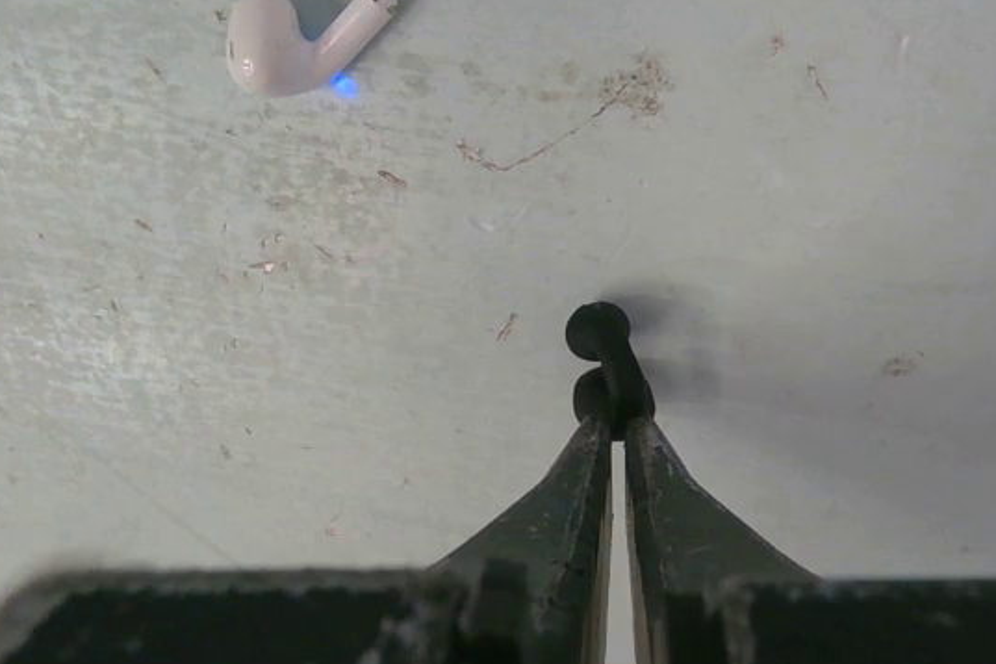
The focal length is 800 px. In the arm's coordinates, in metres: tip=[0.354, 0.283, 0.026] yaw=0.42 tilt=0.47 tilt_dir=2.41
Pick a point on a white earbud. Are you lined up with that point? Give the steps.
White earbud: pixel (280, 65)
Where the gripper would land: (634, 383)
Offset right in the picture ≈ -0.059 m
Offset up in the picture ≈ 0.065 m
Picture right, in the arm's axes = (cos(yaw), sin(yaw)) = (cos(0.42), sin(0.42)) = (0.913, 0.408)
Picture up, in the arm's axes = (-sin(yaw), cos(yaw)) = (-0.408, 0.913)
Move = offset right × picture right + offset up × picture up = -0.059 × (0.913, 0.408) + 0.065 × (-0.408, 0.913) = (-0.080, 0.035) m
New position = tip + move = (0.354, 0.283) + (-0.080, 0.035) = (0.274, 0.318) m
Length of the move = √((-0.080)² + 0.035²) = 0.087 m
Lined up (within 0.02 m)? 0.087 ≥ 0.02, so no
